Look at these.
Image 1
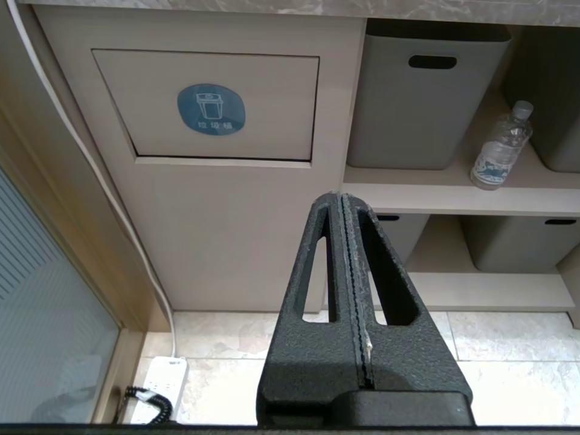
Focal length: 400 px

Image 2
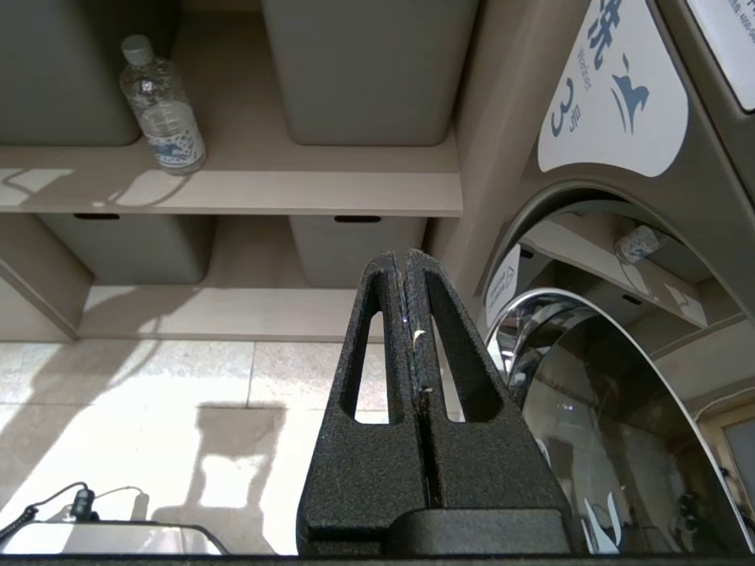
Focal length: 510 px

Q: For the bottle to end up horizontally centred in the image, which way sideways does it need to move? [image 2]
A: right
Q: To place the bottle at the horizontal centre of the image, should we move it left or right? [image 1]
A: left
